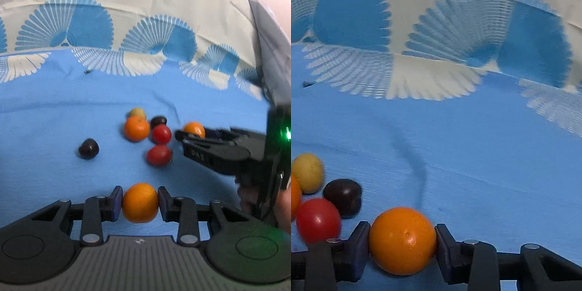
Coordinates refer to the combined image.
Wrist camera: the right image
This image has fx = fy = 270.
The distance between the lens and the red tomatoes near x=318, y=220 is 14 cm.
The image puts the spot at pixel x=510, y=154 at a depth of 26 cm.
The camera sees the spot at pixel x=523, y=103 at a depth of 35 cm.
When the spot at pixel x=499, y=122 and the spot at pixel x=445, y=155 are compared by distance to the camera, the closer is the spot at pixel x=445, y=155.
